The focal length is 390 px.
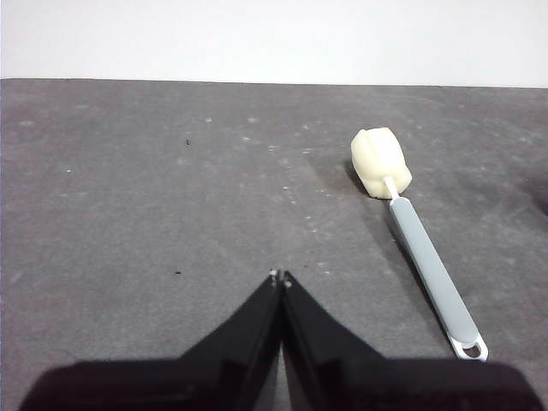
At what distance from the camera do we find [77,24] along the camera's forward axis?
25.21 inches

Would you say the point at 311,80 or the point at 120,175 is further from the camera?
the point at 311,80

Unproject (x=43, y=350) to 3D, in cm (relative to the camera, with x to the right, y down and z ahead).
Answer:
(-14.1, 8.6, 23.2)

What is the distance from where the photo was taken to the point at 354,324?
26.1cm

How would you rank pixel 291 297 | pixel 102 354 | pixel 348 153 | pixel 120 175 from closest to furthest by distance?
pixel 291 297, pixel 102 354, pixel 120 175, pixel 348 153

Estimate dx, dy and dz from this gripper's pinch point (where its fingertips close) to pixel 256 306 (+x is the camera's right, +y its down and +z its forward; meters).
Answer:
(-0.006, 0.000, -0.029)

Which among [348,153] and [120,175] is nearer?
[120,175]

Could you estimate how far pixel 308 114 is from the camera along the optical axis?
0.609 m

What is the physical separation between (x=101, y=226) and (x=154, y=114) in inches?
10.82

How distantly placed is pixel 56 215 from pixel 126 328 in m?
0.157

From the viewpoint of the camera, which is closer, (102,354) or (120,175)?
(102,354)

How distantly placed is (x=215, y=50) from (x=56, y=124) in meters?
0.304

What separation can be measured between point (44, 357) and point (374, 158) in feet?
1.044

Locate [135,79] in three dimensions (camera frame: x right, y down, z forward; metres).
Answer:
(-0.259, -0.228, 0.700)

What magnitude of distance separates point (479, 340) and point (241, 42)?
61.3 centimetres

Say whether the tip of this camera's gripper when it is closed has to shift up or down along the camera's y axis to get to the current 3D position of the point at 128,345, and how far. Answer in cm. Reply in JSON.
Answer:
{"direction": "down", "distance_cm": 5.8}

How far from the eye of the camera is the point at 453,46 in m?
0.756

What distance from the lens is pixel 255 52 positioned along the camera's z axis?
2.315ft

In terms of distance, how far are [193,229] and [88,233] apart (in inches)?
3.36

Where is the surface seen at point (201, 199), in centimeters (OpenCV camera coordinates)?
(-7.7, -0.6, 38.1)

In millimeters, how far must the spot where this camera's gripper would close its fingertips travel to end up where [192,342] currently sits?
135

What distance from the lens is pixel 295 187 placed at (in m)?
0.414

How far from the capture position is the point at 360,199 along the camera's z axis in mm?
402

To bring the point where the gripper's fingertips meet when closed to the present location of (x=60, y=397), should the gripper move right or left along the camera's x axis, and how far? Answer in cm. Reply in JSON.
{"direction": "left", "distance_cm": 2.9}

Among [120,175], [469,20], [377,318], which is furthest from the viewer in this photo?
[469,20]

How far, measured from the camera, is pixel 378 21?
70.8cm

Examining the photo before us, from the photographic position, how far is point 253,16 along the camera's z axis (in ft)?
2.201
